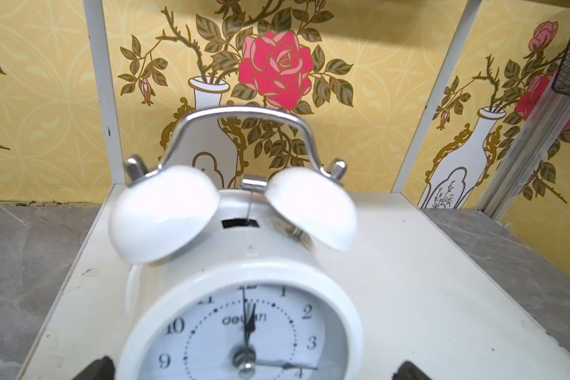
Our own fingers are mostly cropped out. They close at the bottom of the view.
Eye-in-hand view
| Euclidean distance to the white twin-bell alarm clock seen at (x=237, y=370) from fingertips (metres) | 0.005 |
